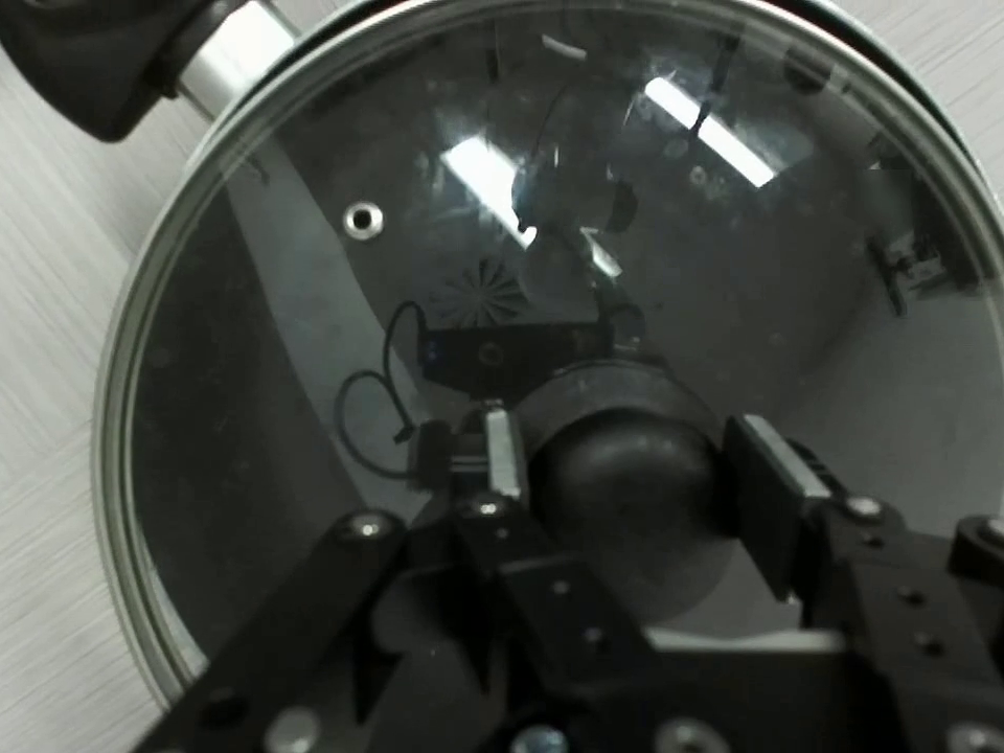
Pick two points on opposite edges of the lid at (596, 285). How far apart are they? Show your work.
Real size ≈ 24.9 cm
Edge pixels: (103, 385), (993, 206)
Size in the image = √((993 − 103)² + (385 − 206)²) = 908 px
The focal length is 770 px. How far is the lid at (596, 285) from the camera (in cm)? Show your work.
Distance from the camera = focal length × real size / size in the image = 770 × 24.9 / 908 = 21.1 cm
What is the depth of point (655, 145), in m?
0.205
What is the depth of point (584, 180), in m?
0.205
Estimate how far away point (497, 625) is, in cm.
10.6
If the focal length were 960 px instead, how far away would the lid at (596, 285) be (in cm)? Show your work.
Distance from the camera = focal length × real size / size in the image = 960 × 24.9 / 908 = 26.3 cm
